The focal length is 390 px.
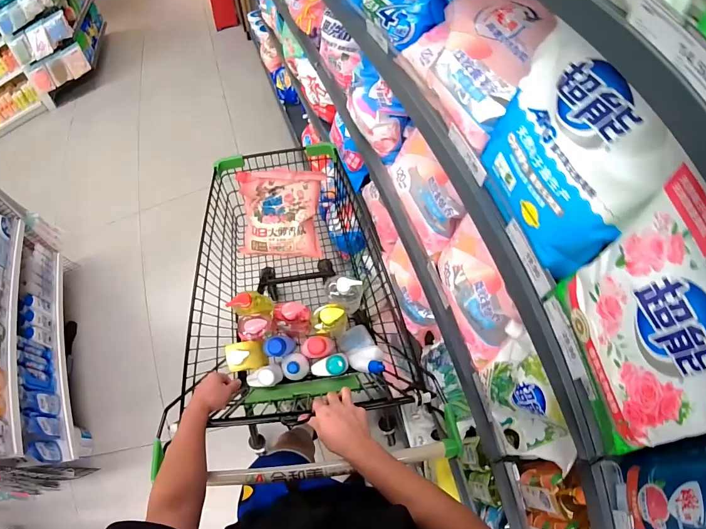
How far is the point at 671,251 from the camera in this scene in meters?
0.24

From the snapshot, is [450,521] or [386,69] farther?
[386,69]

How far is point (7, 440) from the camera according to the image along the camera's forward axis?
0.75 meters

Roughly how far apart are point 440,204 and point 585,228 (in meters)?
0.38

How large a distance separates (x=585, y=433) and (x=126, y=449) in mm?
1583

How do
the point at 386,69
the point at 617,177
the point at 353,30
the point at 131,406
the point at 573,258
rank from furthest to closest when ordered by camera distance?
the point at 131,406 > the point at 353,30 > the point at 386,69 > the point at 573,258 > the point at 617,177

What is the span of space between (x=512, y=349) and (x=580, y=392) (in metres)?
0.18

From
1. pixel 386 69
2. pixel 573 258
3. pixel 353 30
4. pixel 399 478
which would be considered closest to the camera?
pixel 573 258

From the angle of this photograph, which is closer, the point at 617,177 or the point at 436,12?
the point at 617,177

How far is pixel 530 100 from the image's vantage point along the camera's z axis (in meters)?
0.38

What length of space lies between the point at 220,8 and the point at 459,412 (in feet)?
9.86

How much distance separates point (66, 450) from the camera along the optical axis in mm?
1057

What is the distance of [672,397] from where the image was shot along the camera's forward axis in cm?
24.6

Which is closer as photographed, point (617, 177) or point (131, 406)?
point (617, 177)

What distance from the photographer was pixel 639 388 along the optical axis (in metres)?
0.28

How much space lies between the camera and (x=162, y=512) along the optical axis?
370mm

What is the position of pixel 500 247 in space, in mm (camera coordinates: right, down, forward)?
(194, -24, 486)

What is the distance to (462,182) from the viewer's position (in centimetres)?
53.8

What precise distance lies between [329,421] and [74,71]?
2747 mm

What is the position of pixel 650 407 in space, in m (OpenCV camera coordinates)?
(0.286, 0.125, 0.266)

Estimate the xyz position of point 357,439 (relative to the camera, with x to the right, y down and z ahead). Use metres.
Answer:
(0.011, 0.264, 0.546)

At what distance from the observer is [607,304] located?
12.30 inches

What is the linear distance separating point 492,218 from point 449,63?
231 millimetres
